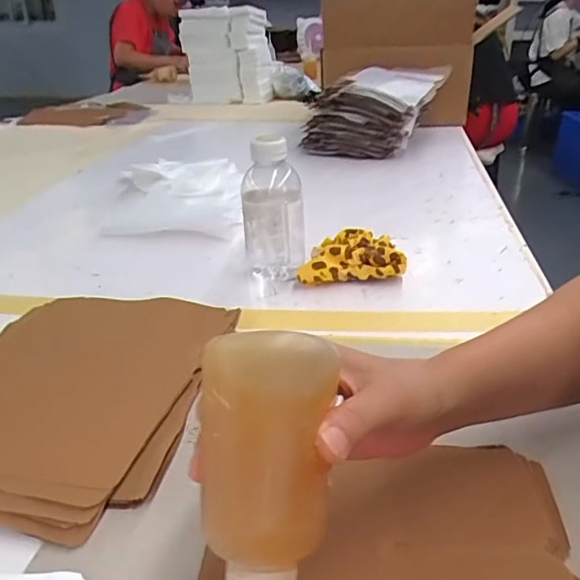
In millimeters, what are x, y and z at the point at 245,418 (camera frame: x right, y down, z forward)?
(-19, 54, 225)

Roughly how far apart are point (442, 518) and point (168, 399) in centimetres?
21.9

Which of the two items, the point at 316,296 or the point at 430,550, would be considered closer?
the point at 430,550

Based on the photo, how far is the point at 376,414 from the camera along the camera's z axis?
253 mm

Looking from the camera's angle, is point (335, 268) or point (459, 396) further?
point (335, 268)

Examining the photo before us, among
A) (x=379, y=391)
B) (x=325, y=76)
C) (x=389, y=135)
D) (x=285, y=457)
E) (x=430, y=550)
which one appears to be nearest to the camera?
(x=285, y=457)

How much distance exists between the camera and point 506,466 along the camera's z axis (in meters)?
0.35

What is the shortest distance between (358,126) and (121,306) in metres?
0.72

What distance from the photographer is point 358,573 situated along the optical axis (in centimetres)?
28.4

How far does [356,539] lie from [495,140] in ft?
8.42

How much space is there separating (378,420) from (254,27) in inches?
66.34

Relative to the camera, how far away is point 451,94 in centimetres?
128.0

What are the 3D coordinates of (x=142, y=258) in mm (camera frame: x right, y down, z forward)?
(-193, -41, 701)

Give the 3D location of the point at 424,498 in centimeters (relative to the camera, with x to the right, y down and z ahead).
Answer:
(8.1, 12.5, 32.2)

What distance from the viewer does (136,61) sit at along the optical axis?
8.717ft

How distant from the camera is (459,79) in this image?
1.31 meters

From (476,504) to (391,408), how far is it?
11.0 centimetres

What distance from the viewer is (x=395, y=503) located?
318mm

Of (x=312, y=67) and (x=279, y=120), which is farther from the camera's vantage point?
(x=312, y=67)

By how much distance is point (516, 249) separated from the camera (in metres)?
0.67

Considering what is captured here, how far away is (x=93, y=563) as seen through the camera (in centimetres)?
30.5

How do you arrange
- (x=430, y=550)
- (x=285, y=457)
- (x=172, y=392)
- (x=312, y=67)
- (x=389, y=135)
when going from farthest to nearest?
(x=312, y=67)
(x=389, y=135)
(x=172, y=392)
(x=430, y=550)
(x=285, y=457)

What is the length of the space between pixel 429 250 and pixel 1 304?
51.9cm
